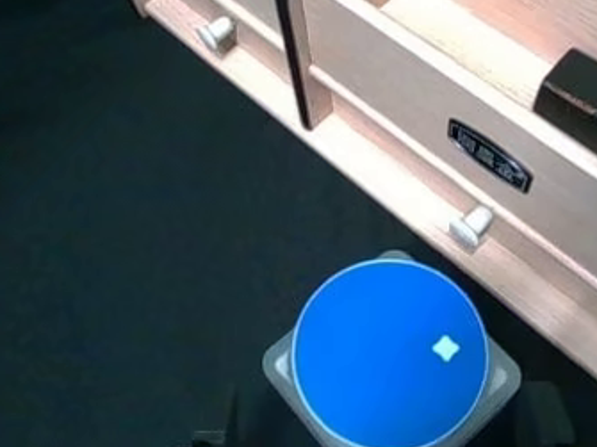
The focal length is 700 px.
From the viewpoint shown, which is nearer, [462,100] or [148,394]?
[462,100]

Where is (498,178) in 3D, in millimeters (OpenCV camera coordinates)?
(60, -13, 205)

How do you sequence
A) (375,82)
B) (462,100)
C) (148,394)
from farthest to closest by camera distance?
1. (148,394)
2. (375,82)
3. (462,100)

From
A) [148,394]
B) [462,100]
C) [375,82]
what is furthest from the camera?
[148,394]

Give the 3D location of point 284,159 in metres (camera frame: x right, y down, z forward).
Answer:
(-0.005, -0.027, 0.288)

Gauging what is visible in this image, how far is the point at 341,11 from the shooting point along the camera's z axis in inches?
8.18

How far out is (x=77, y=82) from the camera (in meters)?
0.319

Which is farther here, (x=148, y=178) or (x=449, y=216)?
(x=148, y=178)

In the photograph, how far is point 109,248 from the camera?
28.0 centimetres

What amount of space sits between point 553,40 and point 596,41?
0.017 m

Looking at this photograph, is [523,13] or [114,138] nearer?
[523,13]

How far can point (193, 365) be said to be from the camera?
0.256m

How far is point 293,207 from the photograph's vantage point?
27.8cm

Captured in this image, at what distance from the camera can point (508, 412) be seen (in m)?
0.237

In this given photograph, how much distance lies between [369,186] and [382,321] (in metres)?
0.086

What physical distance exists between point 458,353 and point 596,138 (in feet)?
0.269

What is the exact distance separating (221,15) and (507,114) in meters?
0.154

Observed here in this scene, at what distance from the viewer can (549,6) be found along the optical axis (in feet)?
0.712

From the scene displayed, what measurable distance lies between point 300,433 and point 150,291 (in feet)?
0.256

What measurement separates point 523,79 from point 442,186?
4.7 cm

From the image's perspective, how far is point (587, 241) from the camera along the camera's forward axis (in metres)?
0.193

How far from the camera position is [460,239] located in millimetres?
244

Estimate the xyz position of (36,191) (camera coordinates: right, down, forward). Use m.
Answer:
(-0.107, -0.014, 0.296)
